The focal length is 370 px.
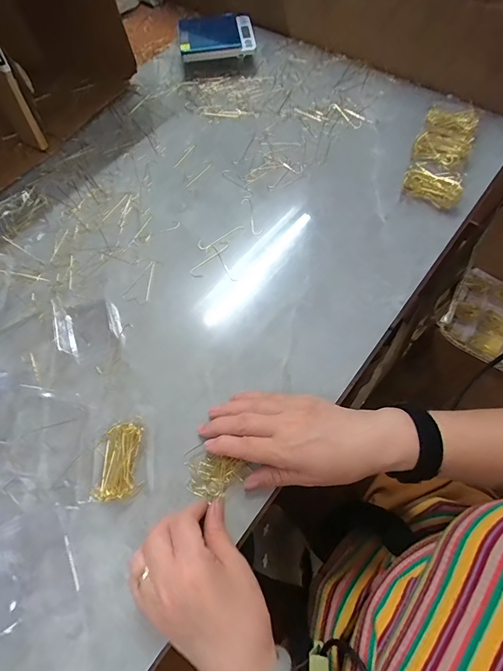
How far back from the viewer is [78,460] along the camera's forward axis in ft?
1.16

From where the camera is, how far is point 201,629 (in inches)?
9.79

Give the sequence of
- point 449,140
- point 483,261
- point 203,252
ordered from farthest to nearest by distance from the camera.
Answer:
1. point 483,261
2. point 449,140
3. point 203,252

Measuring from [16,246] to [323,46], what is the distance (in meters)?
0.66

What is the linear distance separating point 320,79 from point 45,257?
53.7 centimetres

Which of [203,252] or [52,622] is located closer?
[52,622]

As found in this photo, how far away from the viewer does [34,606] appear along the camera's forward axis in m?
0.30

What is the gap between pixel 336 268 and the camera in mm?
443

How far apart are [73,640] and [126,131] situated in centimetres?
64.3

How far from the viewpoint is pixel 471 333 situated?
0.71 metres

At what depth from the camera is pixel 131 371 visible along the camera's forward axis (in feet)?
1.29

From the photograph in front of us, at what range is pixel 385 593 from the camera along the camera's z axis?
1.013ft

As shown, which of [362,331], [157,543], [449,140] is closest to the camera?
[157,543]

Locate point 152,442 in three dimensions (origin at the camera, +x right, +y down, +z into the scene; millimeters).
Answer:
(-96, 104, 358)

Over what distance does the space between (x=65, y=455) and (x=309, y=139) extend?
539 mm

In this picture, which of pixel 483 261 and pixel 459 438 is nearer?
pixel 459 438

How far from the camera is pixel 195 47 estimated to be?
0.62 m

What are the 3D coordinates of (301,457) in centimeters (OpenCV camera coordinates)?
(4.2, 10.1, 30.4)

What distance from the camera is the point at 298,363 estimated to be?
391 mm

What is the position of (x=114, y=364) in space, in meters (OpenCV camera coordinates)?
(-0.149, 0.032, 0.399)

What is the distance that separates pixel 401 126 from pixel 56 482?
639mm

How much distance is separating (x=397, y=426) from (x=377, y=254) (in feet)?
0.75

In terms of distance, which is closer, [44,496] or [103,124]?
[44,496]
